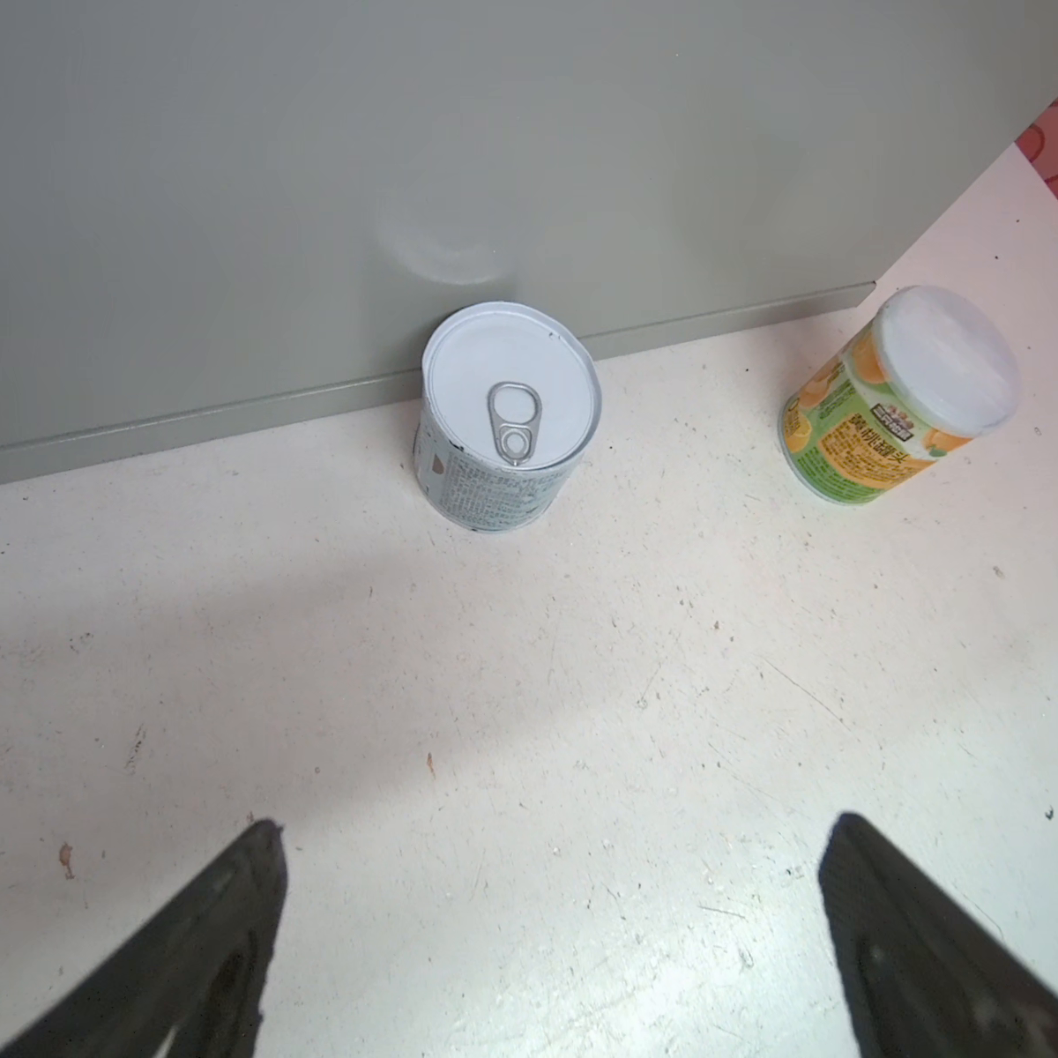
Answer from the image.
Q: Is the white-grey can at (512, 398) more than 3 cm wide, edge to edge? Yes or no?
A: Yes.
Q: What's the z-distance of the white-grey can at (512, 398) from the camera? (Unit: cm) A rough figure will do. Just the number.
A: 24
